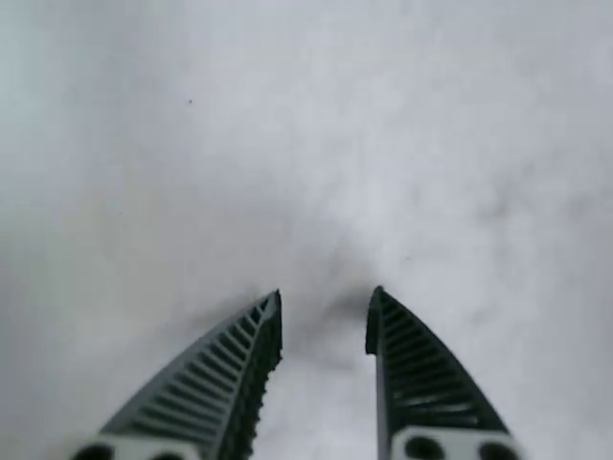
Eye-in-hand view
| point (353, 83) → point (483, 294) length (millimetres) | 73 |
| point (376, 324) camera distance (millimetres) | 114 |
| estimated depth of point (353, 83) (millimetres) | 129 |
